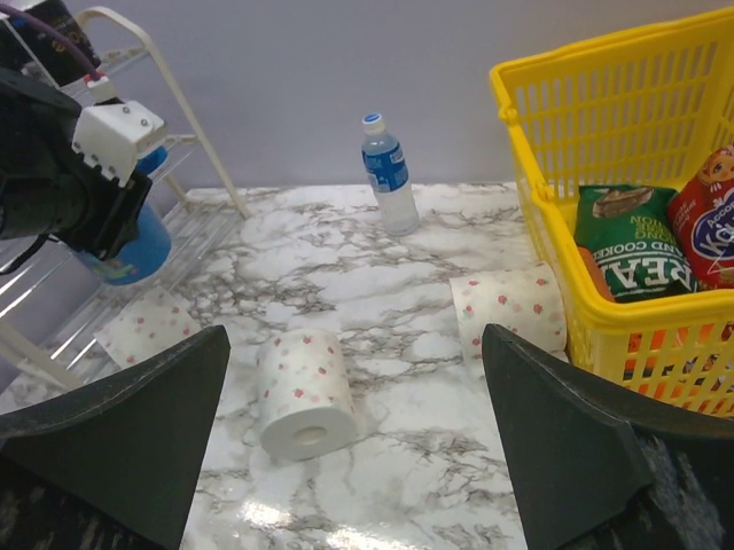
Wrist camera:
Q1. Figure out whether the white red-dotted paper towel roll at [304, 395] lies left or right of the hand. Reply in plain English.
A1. Relative to my fingers, the white red-dotted paper towel roll at [304, 395] is on my left.

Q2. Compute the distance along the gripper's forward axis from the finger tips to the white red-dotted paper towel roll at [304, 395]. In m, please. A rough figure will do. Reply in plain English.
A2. The approach-axis offset between the TCP and the white red-dotted paper towel roll at [304, 395] is 0.13 meters.

